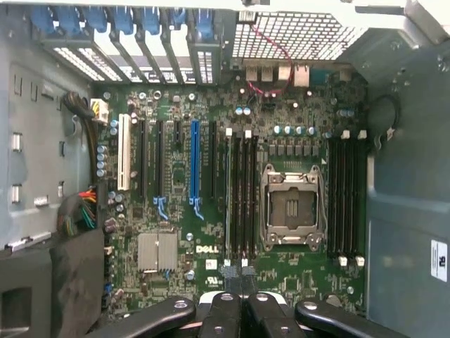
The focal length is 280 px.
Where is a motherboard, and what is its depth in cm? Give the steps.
Location: (223, 176)
Opposite edges: (108, 197), (364, 191)
Size in the image = sqrt((364 - 108)**2 + (197 - 191)**2) = 256 px
Real size ~ 30.8 cm
Distance = focal length * real size / size in the image = 280 * 30.8 / 256 = 33.7 cm
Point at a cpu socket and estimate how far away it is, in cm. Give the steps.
Location: (290, 218)
Opposite edges: (291, 172), (291, 244)
Size in the image = 244 - 172 = 72 px
Real size ~ 8.6 cm
Distance = focal length * real size / size in the image = 280 * 8.6 / 72 = 33.4 cm
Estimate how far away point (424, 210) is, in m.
0.246
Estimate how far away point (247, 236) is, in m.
0.331
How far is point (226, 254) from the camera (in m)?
0.328
